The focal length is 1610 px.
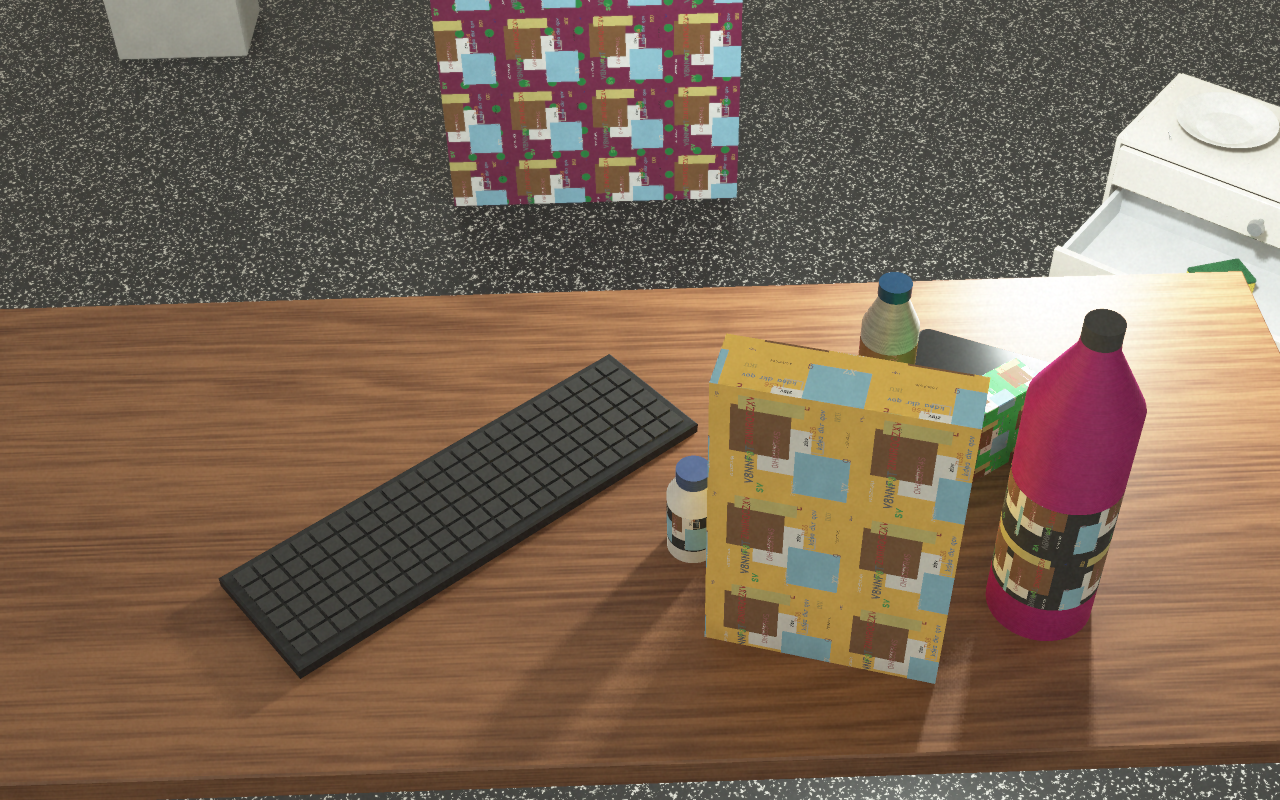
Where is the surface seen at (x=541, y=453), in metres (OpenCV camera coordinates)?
(-0.090, 0.049, 1.473)

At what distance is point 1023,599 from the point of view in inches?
51.38

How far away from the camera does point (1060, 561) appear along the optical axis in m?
1.261

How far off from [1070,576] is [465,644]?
0.494 metres

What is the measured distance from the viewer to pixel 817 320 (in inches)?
63.99

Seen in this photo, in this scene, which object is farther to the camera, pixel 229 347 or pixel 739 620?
pixel 229 347

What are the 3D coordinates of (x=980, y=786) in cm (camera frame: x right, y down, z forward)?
(48.1, 54.6, 227.3)

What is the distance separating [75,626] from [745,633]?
56.5cm

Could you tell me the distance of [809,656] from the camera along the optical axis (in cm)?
131.9

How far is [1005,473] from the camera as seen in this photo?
4.817ft

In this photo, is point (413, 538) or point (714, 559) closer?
point (714, 559)

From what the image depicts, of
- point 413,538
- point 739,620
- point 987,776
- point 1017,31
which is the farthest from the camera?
point 1017,31

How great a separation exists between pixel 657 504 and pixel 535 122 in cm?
181.3

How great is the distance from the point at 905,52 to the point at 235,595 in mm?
2664

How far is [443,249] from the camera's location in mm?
3171

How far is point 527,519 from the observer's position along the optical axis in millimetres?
1419

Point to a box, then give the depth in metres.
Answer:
[837, 503], 1.187 metres

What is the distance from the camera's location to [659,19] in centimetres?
298.3
